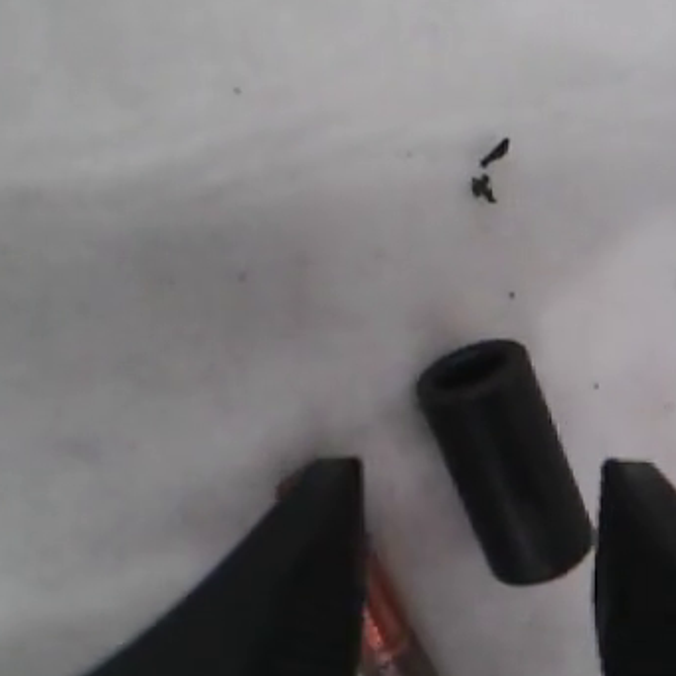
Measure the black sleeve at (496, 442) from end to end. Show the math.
True span ≈ 3.7 cm
Endpoints: (461, 349), (549, 582)
Span in pixels = √((549 - 461)² + (582 - 349)²) = 249 px
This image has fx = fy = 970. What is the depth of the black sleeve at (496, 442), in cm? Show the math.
Distance from the camera = focal length · true span / span in pixels = 970 · 3.7 / 249 = 14.4 cm
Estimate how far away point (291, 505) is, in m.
0.10
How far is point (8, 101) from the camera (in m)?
0.12
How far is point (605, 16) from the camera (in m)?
0.16
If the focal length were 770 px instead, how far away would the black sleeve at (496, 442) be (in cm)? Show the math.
Distance from the camera = focal length · true span / span in pixels = 770 · 3.7 / 249 = 11.4 cm
